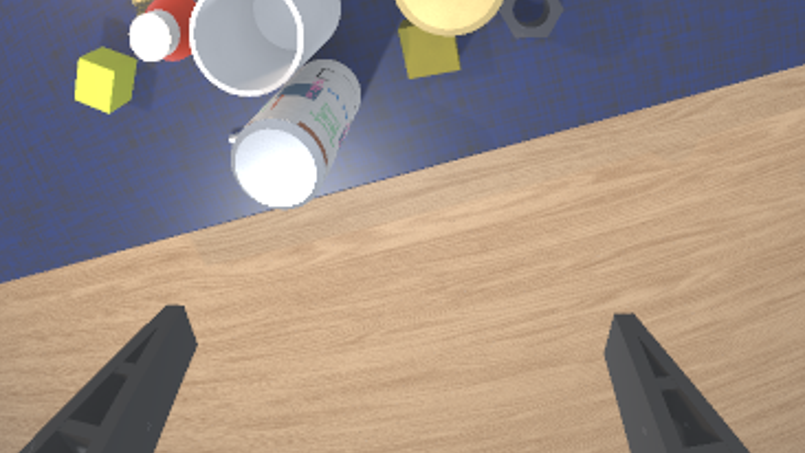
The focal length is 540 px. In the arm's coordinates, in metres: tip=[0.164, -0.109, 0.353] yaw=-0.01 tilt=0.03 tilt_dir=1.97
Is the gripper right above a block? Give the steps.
Block: pixel (427, 51)
Spot straight below the gripper: (430, 53)
Offset right in the picture ≈ -0.002 m
Offset up in the picture ≈ 0.002 m
Picture right, in the arm's axes = (cos(yaw), sin(yaw)) = (cos(-0.01), sin(-0.01)) = (1.000, -0.010)
Picture up, in the arm's axes = (-sin(yaw), cos(yaw)) = (0.010, 1.000)
Move = offset right × picture right + offset up × picture up = -0.002 × (1.000, -0.010) + 0.002 × (0.010, 1.000) = (-0.002, 0.002) m
Goal = tip + move = (0.164, -0.109) + (-0.002, 0.002) = (0.162, -0.107) m
Length of the move = √((-0.002)² + 0.002²) = 0.003 m
Lined up (within 0.02 m)? 0.003 < 0.02, so yes
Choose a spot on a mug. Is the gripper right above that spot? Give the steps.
Mug: pixel (262, 23)
Spot straight below the gripper: (430, 53)
Offset right in the picture ≈ -0.123 m
Offset up in the picture ≈ 0.018 m
Picture right, in the arm's axes = (cos(yaw), sin(yaw)) = (cos(-0.01), sin(-0.01)) = (1.000, -0.010)
Picture up, in the arm's axes = (-sin(yaw), cos(yaw)) = (0.010, 1.000)
Move = offset right × picture right + offset up × picture up = -0.123 × (1.000, -0.010) + 0.018 × (0.010, 1.000) = (-0.123, 0.019) m
Goal = tip + move = (0.164, -0.109) + (-0.123, 0.019) = (0.041, -0.090) m
Length of the move = √((-0.123)² + 0.019²) = 0.124 m
Lined up (within 0.02 m)? 0.124 ≥ 0.02, so no
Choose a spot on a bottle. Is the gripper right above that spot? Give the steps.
Bottle: pixel (166, 25)
Spot straight below the gripper: (430, 53)
Offset right in the picture ≈ -0.155 m
Offset up in the picture ≈ 0.034 m
Picture right, in the arm's axes = (cos(yaw), sin(yaw)) = (cos(-0.01), sin(-0.01)) = (1.000, -0.010)
Picture up, in the arm's axes = (-sin(yaw), cos(yaw)) = (0.010, 1.000)
Move = offset right × picture right + offset up × picture up = -0.155 × (1.000, -0.010) + 0.034 × (0.010, 1.000) = (-0.155, 0.036) m
Goal = tip + move = (0.164, -0.109) + (-0.155, 0.036) = (0.009, -0.073) m
Length of the move = √((-0.155)² + 0.036²) = 0.159 m
Lined up (within 0.02 m)? 0.159 ≥ 0.02, so no
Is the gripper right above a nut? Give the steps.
Nut: pixel (546, 14)
Spot straight below the gripper: (430, 53)
Offset right in the picture ≈ 0.078 m
Offset up in the picture ≈ 0.025 m
Picture right, in the arm's axes = (cos(yaw), sin(yaw)) = (cos(-0.01), sin(-0.01)) = (1.000, -0.010)
Picture up, in the arm's axes = (-sin(yaw), cos(yaw)) = (0.010, 1.000)
Move = offset right × picture right + offset up × picture up = 0.078 × (1.000, -0.010) + 0.025 × (0.010, 1.000) = (0.078, 0.024) m
Goal = tip + move = (0.164, -0.109) + (0.078, 0.024) = (0.242, -0.085) m
Length of the move = √(0.078² + 0.024²) = 0.082 m
Lined up (within 0.02 m)? 0.082 ≥ 0.02, so no
